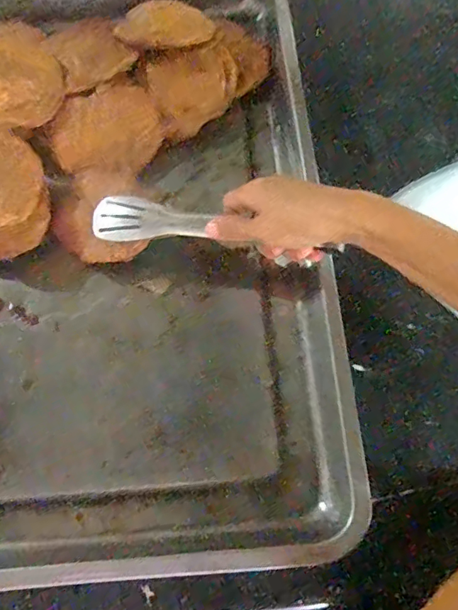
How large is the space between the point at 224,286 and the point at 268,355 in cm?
7.6

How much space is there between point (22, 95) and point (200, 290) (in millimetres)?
257

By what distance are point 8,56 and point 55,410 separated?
347 millimetres

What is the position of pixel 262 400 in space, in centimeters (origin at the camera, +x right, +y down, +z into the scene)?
(2.9, 8.2, 42.4)

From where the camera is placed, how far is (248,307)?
0.45 meters

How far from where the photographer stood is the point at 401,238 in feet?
1.04

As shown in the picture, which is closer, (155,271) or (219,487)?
(219,487)

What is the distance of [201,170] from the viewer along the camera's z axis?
1.634 ft

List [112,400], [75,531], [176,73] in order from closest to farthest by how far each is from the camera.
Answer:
1. [75,531]
2. [112,400]
3. [176,73]

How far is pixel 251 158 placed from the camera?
1.638ft

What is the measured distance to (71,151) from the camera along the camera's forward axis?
0.47m

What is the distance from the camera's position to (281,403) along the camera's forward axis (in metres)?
0.42

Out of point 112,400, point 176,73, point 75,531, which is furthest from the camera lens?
point 176,73

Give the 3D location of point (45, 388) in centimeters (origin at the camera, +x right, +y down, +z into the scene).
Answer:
(-16.4, 7.5, 43.9)

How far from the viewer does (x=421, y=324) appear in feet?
1.45

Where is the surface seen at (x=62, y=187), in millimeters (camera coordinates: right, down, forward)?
(-158, -112, 466)

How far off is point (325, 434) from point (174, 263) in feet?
0.66

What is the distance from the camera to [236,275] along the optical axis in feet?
1.50

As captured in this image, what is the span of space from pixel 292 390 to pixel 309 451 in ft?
0.17

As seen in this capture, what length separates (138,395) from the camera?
17.14 inches

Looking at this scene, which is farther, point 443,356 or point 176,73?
point 176,73

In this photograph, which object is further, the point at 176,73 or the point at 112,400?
the point at 176,73

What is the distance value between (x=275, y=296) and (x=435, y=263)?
0.16 meters
